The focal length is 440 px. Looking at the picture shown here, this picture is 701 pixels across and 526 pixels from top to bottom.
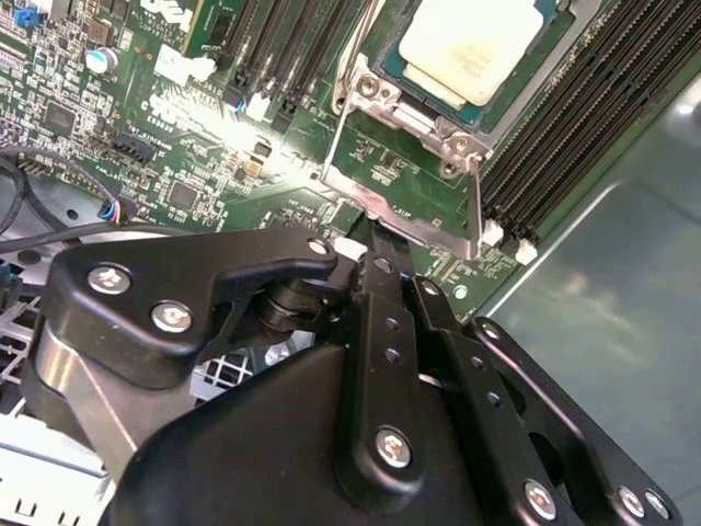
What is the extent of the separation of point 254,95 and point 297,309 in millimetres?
95

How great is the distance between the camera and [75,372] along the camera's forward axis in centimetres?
6.7

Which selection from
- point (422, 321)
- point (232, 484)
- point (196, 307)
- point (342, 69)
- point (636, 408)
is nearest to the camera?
point (232, 484)

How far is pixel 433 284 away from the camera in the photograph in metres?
0.132

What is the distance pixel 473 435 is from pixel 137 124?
18.1cm

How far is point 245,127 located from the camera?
0.187 metres

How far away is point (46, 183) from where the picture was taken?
0.701 ft

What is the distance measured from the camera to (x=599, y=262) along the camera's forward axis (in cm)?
18.2

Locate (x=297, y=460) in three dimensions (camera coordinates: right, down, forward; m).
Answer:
(-0.007, 0.028, 0.061)

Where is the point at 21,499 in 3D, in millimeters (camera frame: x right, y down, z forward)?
(-146, 106, 192)

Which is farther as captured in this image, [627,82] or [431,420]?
[627,82]

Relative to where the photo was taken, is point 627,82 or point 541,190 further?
point 541,190

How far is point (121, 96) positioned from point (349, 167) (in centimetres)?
10.1

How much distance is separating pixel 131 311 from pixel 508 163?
6.76 inches

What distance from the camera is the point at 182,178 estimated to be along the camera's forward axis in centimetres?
19.9

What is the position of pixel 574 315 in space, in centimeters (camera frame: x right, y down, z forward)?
(9.6, 2.3, 18.3)

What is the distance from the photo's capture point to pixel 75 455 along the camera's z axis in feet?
0.590

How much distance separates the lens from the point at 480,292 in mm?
233

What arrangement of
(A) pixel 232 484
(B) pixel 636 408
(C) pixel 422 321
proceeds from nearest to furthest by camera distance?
(A) pixel 232 484 < (C) pixel 422 321 < (B) pixel 636 408

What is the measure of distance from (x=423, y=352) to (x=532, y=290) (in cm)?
12.8

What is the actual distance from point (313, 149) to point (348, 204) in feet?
0.100

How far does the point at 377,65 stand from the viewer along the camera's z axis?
16.9cm

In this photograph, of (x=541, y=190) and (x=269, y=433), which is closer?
(x=269, y=433)
